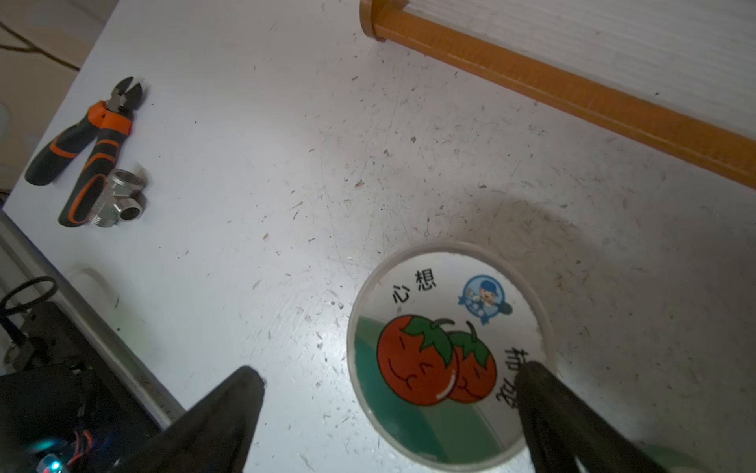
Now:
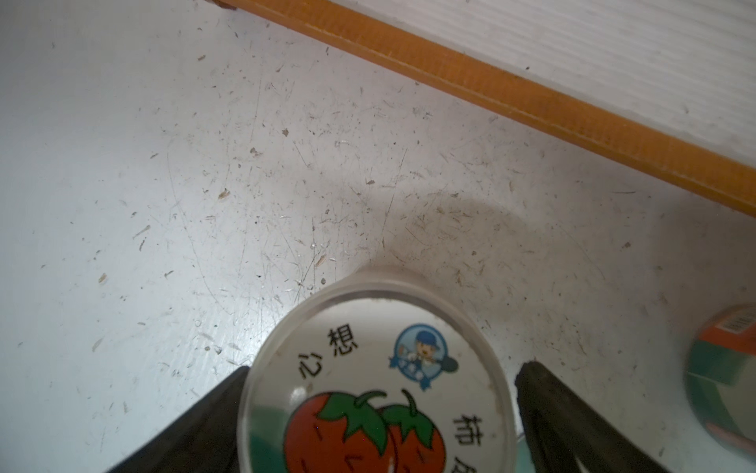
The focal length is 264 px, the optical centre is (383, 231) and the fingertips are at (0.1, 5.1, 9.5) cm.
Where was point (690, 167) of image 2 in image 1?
out of view
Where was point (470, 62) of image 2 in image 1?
[597, 87]
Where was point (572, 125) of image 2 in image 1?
[704, 149]
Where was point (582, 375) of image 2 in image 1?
[691, 404]
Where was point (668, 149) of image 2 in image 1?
out of view
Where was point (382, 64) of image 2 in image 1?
[506, 86]
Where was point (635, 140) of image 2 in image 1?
out of view
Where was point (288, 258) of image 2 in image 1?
[404, 241]
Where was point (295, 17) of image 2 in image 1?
[440, 48]
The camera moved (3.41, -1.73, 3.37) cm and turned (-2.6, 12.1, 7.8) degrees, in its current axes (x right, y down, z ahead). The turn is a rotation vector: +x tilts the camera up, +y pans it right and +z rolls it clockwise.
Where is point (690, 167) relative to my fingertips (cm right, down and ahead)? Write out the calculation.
Same point in image 1: out of view, so can't triangulate
Depth ≈ 15.7 cm
Right of the camera ≈ 18.3 cm
Down from the camera ≈ -3.5 cm
Offset = (right, down, depth) - fingertips = (18.3, -3.5, 15.7) - (0.1, 5.1, 9.5) = (18.2, -8.6, 6.2) cm
Would closing now pinch that exact spot? no
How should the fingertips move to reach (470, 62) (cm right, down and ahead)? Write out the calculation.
Same point in image 1: (597, 87)
Lens distortion: small
Without the rotation = (597, 87) rotated by (2.6, -12.1, -7.8) degrees = (502, 69)
Parallax in x = 502 - 470 = 32 px
Pixels from centre = 502 - 383 = 119 px
Depth = (focal length * move right - pixels from centre * move ahead) / parallax = (264 * 3.41 - 119 * 3.37) / 32 = (900.24 - 401.03) / 32 = 499.21 / 32 = 15.6 cm
Right of the camera ≈ 5.1 cm
Down from the camera ≈ -9.3 cm
Offset = (right, down, depth) - fingertips = (5.1, -9.3, 15.6) - (0.1, 5.1, 9.5) = (5.0, -14.4, 6.1) cm
Would closing now pinch that exact spot? no
